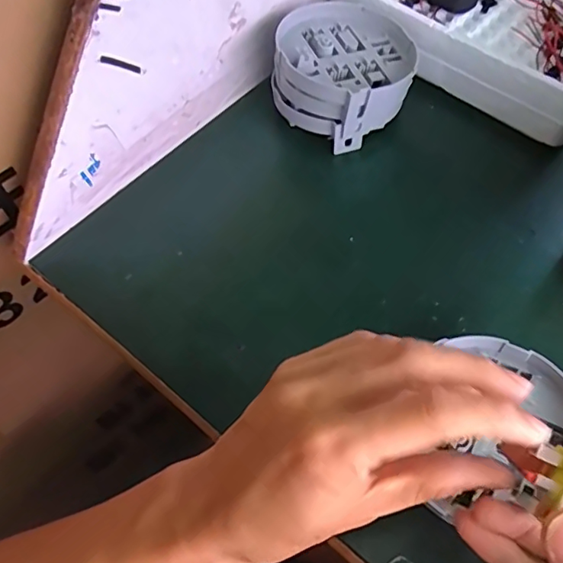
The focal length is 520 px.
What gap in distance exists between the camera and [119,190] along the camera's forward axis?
0.391 m

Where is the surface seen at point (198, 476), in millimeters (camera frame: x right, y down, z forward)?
(-37, 88, 233)

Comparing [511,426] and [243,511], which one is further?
[243,511]

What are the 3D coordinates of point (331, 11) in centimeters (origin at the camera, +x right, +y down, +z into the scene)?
(4.0, -21.6, 42.0)

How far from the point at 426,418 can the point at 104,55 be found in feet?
0.917

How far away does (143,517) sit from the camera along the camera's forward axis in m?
0.233

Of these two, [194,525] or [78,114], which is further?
[78,114]

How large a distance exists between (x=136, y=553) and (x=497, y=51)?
413 mm

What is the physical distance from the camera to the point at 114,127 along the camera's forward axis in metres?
0.356

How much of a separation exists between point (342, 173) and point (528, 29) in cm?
18.2

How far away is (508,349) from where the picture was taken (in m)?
0.300

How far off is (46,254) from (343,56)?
26.1 centimetres

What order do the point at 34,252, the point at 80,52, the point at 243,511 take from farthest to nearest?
the point at 34,252, the point at 80,52, the point at 243,511

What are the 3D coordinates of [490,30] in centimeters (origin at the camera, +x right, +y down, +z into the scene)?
(16.9, -20.3, 42.2)

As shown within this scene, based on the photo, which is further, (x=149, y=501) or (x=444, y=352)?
(x=149, y=501)

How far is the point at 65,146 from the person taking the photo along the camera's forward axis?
332 mm

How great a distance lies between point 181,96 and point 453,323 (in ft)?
0.830

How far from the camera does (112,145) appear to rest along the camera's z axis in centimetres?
36.2

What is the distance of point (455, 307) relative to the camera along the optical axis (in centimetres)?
33.6

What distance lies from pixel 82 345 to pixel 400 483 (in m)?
0.422

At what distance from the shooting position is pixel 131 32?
32.4 cm

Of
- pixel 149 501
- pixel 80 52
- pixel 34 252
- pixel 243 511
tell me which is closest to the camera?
pixel 243 511

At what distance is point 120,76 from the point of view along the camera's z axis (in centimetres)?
33.7
